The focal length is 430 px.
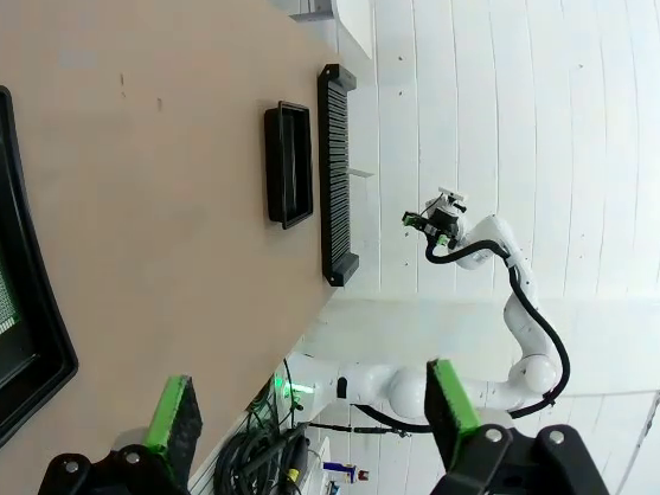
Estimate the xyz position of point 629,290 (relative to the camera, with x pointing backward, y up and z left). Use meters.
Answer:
(-1.868, -0.230, -1.580)

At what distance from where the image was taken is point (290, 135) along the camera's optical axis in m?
0.678

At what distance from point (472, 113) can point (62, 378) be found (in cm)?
201.6

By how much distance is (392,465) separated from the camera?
237.8 cm

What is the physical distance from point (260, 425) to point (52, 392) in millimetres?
785

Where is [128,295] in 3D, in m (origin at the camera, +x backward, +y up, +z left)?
(-0.336, -0.041, 0.171)

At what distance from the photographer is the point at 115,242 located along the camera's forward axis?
320mm

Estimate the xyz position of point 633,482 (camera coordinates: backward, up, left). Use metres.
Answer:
(-2.023, -1.567, -2.026)

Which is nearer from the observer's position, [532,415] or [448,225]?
[448,225]

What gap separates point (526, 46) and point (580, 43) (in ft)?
0.945

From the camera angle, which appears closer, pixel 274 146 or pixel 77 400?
pixel 77 400

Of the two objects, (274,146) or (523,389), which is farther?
(523,389)

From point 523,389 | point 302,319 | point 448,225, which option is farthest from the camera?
point 448,225

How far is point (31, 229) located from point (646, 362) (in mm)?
2567

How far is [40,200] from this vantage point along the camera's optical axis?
24.1 centimetres

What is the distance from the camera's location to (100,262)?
30.2 centimetres

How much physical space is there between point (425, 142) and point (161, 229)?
1799 millimetres

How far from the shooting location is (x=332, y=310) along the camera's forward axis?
222.8 centimetres

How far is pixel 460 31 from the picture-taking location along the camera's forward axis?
71.75 inches

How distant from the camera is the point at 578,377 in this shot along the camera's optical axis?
195.1cm

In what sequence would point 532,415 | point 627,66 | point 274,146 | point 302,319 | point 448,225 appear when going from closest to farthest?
1. point 274,146
2. point 302,319
3. point 448,225
4. point 627,66
5. point 532,415

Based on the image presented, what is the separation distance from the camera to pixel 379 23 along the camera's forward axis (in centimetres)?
191.0

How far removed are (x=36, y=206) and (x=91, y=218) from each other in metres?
0.056
